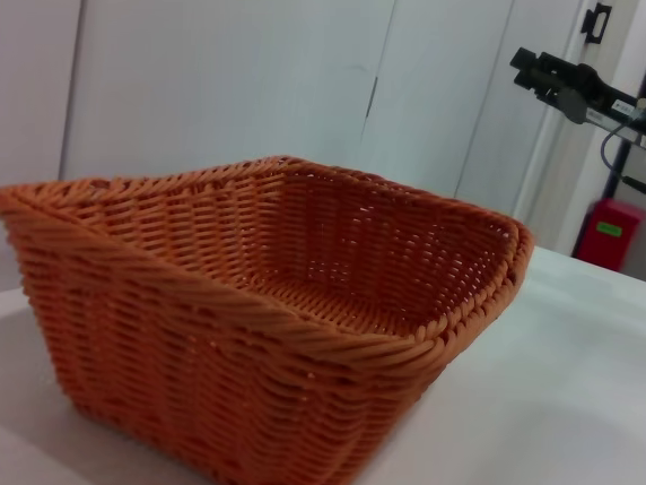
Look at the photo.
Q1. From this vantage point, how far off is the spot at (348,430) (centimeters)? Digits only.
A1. 29.8

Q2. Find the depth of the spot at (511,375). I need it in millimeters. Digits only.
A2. 573

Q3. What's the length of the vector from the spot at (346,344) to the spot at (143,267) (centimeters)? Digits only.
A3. 9.7

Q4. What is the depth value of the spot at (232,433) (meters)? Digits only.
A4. 0.320

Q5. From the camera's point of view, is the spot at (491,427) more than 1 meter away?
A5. No

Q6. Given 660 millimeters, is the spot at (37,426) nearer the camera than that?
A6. Yes

